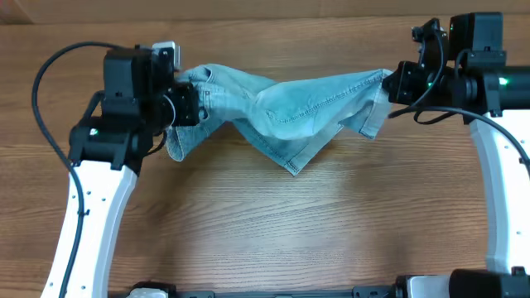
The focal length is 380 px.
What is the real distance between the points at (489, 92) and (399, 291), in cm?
42.2
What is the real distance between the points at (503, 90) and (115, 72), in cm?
46.2
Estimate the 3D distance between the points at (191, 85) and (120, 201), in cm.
22.9
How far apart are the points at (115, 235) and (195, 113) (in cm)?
23.3
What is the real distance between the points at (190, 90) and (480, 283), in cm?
46.1
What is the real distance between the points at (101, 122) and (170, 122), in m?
0.140
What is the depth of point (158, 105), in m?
0.554
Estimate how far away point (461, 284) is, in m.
0.461
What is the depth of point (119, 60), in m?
0.466
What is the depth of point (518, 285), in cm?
38.1
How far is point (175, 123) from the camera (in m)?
0.617
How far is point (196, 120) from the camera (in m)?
0.604
